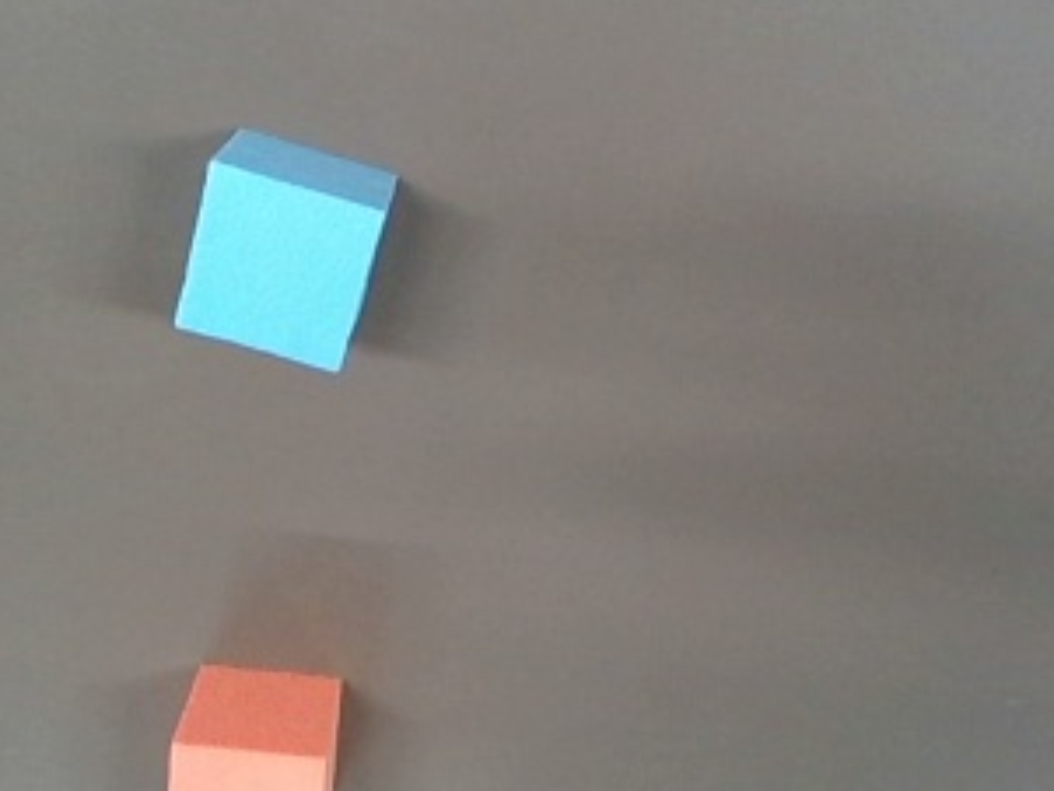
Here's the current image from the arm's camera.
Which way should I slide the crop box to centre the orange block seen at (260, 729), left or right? left
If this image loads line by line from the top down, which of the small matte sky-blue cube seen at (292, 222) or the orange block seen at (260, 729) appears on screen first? the small matte sky-blue cube
